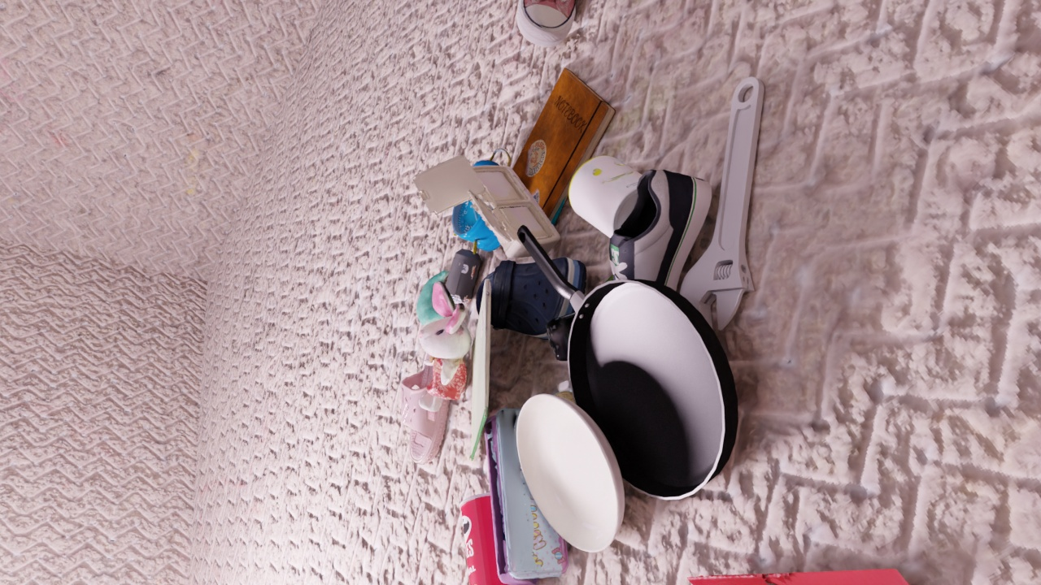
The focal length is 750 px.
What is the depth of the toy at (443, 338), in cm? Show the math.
Edges: (436, 276), (453, 400)
True span across the line of sight ≈ 19.3 cm
Apparent span = √((453 - 436)² + (400 - 276)²) = 125 px
Depth = focal length · true span / apparent span = 750 · 19.3 / 125 = 115.8 cm
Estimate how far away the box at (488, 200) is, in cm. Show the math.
Edges: (422, 171), (552, 249)
True span across the line of sight ≈ 20.0 cm
Apparent span = √((552 - 422)² + (249 - 171)²) = 152 px
Depth = focal length · true span / apparent span = 750 · 20.0 / 152 = 98.7 cm
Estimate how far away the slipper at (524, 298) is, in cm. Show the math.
Edges: (476, 290), (584, 290)
True span across the line of sight ≈ 14.7 cm
Apparent span = 584 - 476 = 108 px
Depth = focal length · true span / apparent span = 750 · 14.7 / 108 = 102.1 cm
